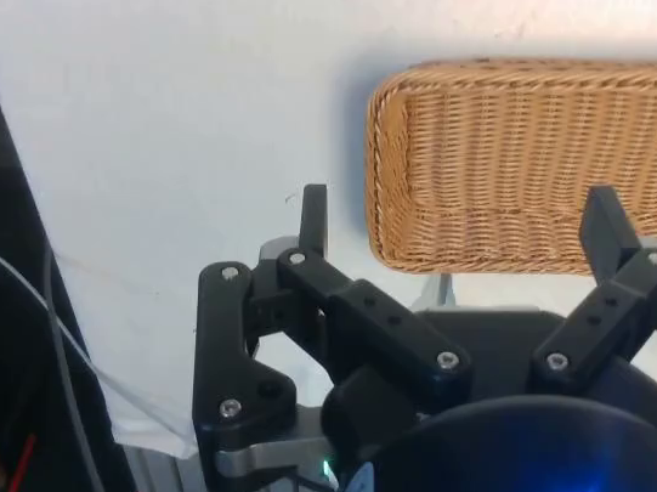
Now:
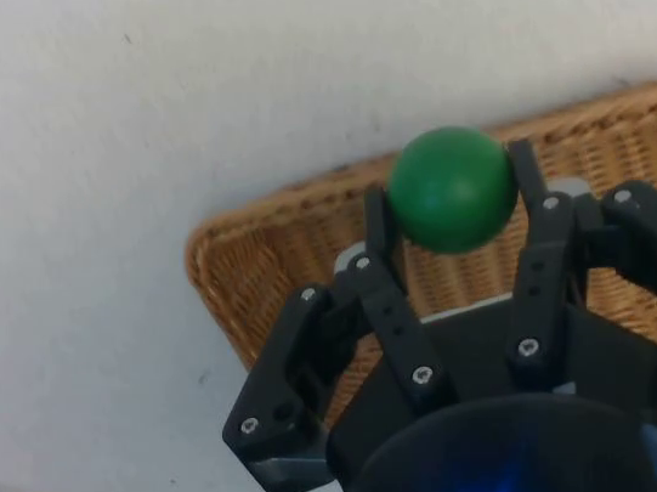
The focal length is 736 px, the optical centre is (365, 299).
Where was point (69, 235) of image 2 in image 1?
[241, 49]
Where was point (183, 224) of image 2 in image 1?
[339, 67]
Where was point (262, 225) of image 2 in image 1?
[441, 88]
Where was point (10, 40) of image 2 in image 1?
out of view
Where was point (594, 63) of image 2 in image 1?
out of view
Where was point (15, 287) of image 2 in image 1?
[170, 79]
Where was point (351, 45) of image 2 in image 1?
out of view
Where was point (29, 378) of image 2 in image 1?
[139, 160]
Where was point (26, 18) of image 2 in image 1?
out of view
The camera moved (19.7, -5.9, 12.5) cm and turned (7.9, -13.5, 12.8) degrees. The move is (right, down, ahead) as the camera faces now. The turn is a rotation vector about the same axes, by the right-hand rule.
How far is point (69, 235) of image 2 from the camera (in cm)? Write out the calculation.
Same point in image 1: (241, 49)
Lens distortion: small
With the camera's turn undone = (241, 49) rotated by (-7.9, 13.5, -12.8) degrees = (377, 174)
Shift in x = 377 - 69 = 308 px
Pixels from centre = 377 - 365 = 12 px
Depth = (focal length × move right - pixels from centre × move ahead) / shift = (736 × 19.7 - 12 × 12.5) / 308 = (14499.2 - 150) / 308 = 14349.2 / 308 = 46.6 cm
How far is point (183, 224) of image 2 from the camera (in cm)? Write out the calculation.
Same point in image 1: (339, 67)
Lens distortion: small
With the camera's turn undone = (339, 67) rotated by (-7.9, 13.5, -12.8) degrees = (472, 164)
Shift in x = 472 - 183 = 289 px
Pixels from centre = 472 - 365 = 107 px
Depth = (focal length × move right - pixels from centre × move ahead) / shift = (736 × 19.7 - 107 × 12.5) / 289 = (14499.2 - 1337.5) / 289 = 13161.7 / 289 = 45.5 cm
